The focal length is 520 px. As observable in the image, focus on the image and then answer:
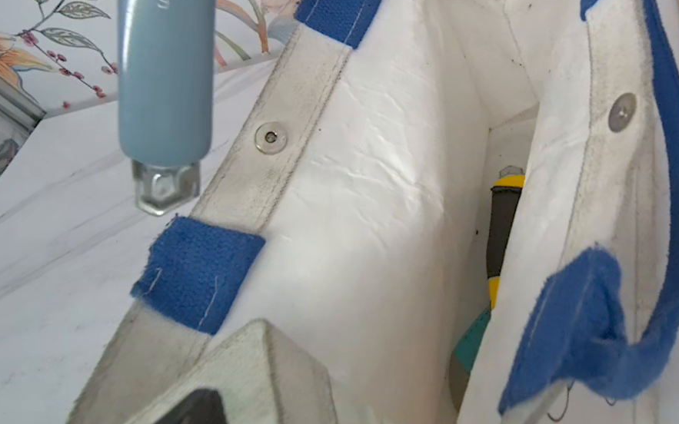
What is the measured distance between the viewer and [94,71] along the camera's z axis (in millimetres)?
851

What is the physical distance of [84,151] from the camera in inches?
31.02

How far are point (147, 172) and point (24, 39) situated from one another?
2.465 ft

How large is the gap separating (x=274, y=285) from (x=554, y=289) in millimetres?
121

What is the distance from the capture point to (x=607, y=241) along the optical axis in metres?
0.137

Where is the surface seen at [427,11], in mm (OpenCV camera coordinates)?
(49, -105, 276)

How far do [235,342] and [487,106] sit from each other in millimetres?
267

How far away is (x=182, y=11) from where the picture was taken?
17.8 centimetres

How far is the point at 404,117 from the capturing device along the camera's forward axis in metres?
0.265

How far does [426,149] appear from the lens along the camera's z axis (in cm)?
26.6

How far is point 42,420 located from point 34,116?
21.66 inches

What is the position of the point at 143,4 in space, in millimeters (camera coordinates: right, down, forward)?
(-59, -62, 176)

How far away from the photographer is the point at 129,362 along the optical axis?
195mm

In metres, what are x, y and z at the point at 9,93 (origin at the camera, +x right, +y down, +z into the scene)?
(-0.479, -0.178, 0.919)

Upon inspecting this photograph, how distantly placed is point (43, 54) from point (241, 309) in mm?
770

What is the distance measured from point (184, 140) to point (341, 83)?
9.1 cm

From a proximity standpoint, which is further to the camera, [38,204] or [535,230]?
[38,204]

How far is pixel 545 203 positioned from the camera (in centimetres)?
17.8

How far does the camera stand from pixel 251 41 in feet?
2.393
